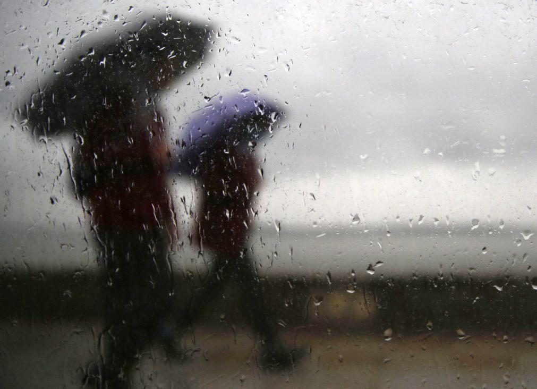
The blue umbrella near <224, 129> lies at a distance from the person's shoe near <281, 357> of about 1.35 metres.
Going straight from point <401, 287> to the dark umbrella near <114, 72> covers 2.09 metres.
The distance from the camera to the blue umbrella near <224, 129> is 3.49 metres.
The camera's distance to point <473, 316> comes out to 3.36 metres.
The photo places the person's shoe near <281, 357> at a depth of 3.38 metres.
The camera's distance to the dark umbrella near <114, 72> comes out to 3.55 metres.
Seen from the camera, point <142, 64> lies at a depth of 3.55 metres.
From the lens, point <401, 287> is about 3.36 metres away.
